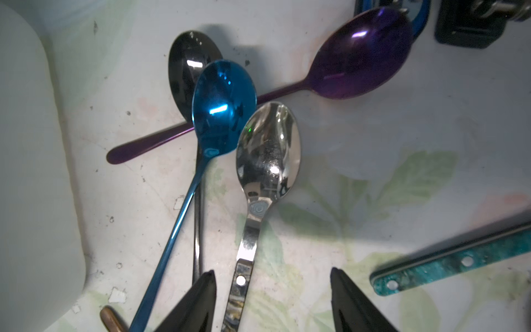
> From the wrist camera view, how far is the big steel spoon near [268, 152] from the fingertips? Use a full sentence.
The big steel spoon near [268, 152] sits 2.4 in from the gripper's fingertips.
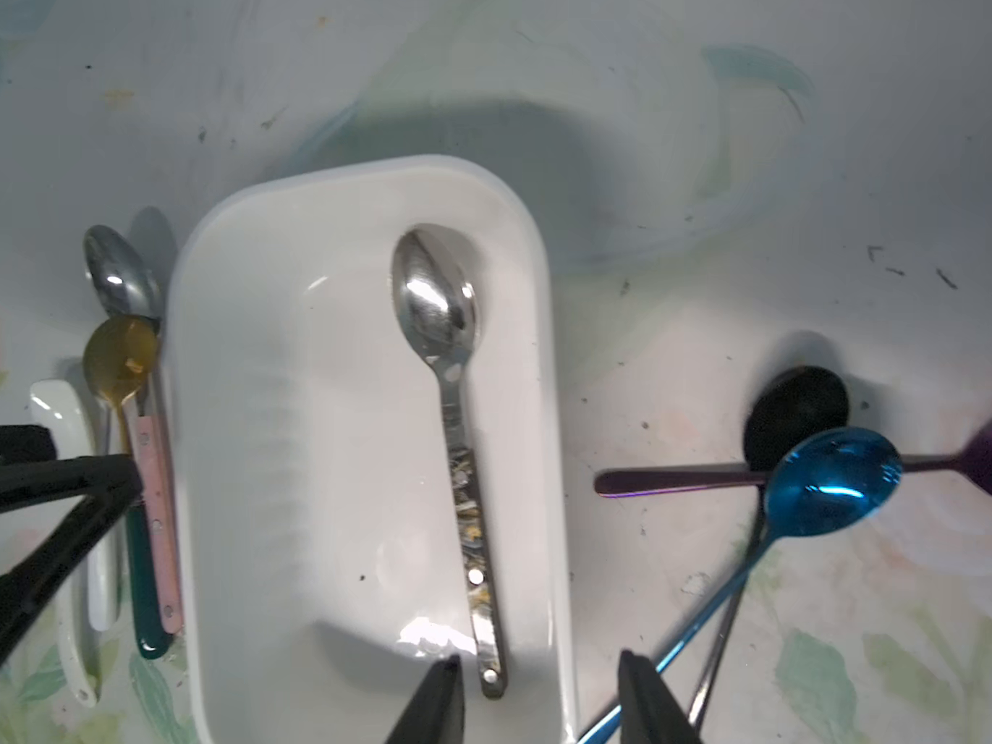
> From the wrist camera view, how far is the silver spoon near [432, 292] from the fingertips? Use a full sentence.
The silver spoon near [432, 292] sits 6.4 in from the gripper's fingertips.
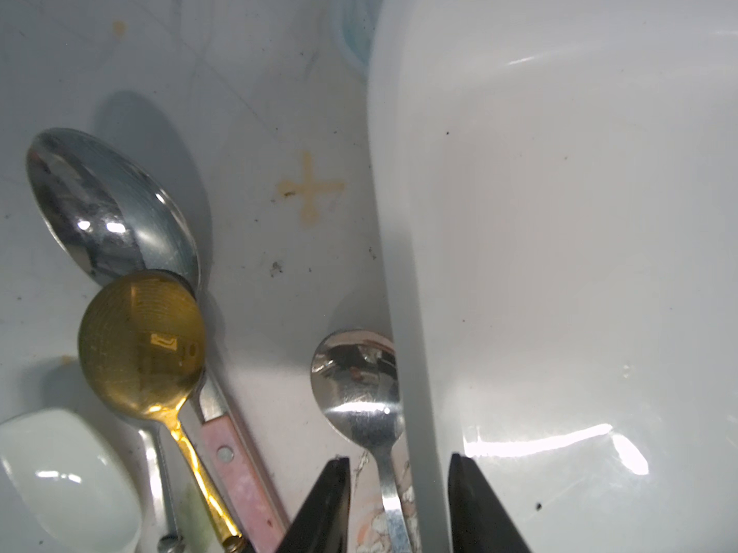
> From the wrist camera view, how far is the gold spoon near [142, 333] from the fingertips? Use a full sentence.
The gold spoon near [142, 333] sits 3.6 in from the gripper's fingertips.
